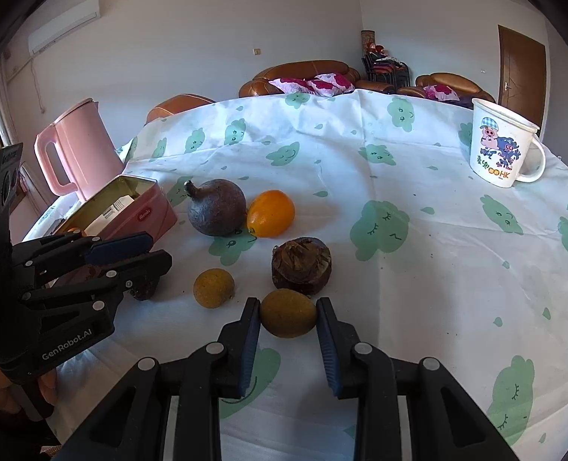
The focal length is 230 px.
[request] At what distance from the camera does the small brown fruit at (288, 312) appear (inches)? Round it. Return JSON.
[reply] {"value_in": 4}
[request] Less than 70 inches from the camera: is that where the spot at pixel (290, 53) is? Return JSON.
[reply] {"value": false}
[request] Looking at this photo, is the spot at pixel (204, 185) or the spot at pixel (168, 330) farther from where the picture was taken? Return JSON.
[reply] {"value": "spot at pixel (204, 185)"}
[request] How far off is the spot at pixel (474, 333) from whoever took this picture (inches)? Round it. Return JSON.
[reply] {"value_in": 4}
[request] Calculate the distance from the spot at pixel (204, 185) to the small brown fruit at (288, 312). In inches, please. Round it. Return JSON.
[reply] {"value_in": 5}
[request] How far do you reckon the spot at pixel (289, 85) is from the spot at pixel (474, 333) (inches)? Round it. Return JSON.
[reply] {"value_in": 104}
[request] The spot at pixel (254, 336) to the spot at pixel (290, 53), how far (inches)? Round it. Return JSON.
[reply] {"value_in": 137}
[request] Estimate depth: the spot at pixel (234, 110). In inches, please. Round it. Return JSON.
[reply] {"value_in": 15}
